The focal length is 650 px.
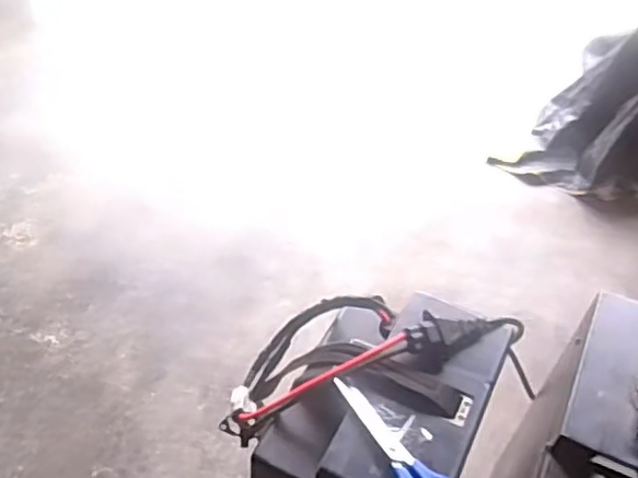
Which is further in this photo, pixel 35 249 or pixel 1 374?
pixel 35 249

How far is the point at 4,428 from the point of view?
2.716ft

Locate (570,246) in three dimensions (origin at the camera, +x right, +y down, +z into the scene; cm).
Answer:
(39.5, 1.7, 115.3)

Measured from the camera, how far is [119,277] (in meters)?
1.04

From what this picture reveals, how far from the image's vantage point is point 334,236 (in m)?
1.15

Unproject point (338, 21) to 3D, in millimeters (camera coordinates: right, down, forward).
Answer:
(36, -587, 1855)

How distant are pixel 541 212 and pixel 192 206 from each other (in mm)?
605

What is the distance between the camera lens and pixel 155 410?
0.87 meters

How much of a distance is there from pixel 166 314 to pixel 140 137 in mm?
493

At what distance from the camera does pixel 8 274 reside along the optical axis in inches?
40.72

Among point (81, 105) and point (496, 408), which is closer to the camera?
point (496, 408)

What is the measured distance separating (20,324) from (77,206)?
263 mm

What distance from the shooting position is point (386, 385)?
0.58 metres

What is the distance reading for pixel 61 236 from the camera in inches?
42.70

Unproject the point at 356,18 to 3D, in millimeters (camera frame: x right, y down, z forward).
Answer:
(85, -607, 1899)

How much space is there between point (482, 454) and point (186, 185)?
69.2 centimetres

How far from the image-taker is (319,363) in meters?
0.63

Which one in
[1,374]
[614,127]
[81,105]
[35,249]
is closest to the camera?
[1,374]

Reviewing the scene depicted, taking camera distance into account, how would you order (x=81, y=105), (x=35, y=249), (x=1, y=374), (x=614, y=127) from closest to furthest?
(x=1, y=374) < (x=35, y=249) < (x=614, y=127) < (x=81, y=105)

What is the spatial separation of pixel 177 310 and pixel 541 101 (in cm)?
87.4

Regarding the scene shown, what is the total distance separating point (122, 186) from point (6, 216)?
0.22 m

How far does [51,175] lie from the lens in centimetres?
119.7

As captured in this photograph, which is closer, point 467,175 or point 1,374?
point 1,374
